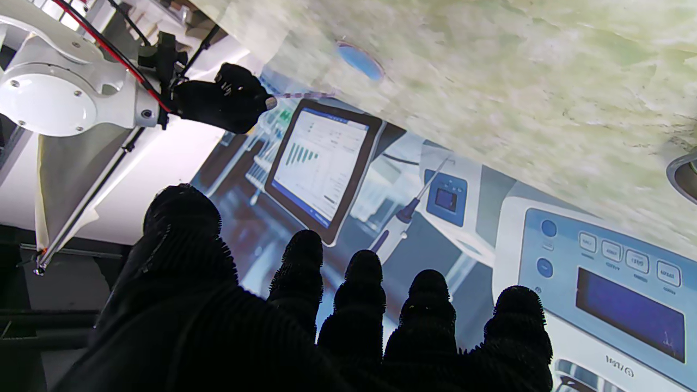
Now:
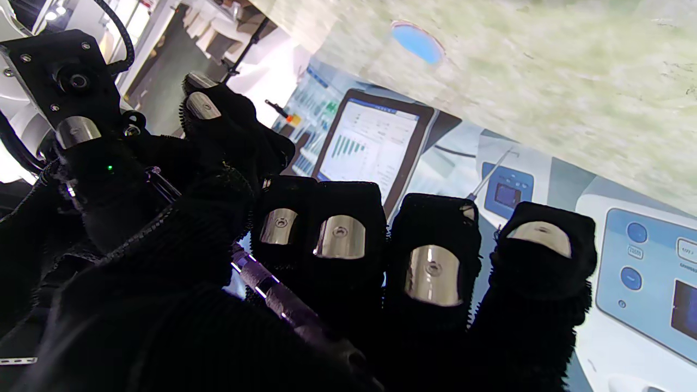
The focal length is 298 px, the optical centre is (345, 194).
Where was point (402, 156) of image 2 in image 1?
[353, 164]
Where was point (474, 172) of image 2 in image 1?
[417, 178]
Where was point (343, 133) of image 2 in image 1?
[297, 141]
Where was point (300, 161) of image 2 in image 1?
[253, 169]
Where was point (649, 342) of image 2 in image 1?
[559, 321]
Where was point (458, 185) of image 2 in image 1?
[403, 190]
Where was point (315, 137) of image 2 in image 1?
[269, 145]
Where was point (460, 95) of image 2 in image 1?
[401, 108]
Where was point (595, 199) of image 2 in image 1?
[516, 200]
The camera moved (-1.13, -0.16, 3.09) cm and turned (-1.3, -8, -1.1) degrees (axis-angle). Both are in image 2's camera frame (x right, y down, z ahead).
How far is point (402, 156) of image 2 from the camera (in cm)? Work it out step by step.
In image 1: (353, 164)
Lens distortion: small
Corrected for the turn = (353, 164) rotated by (1.3, 8, 1.1) degrees = (396, 157)
Parallax in x = 396 - 402 = -6 px, too small to triangulate
Depth ≈ 80.1 cm
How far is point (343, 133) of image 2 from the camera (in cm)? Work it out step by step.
In image 1: (297, 141)
Lens distortion: small
Corrected for the turn = (297, 141) rotated by (1.3, 8, 1.1) degrees = (340, 134)
Parallax in x = 340 - 343 = -3 px, too small to triangulate
Depth ≈ 99.0 cm
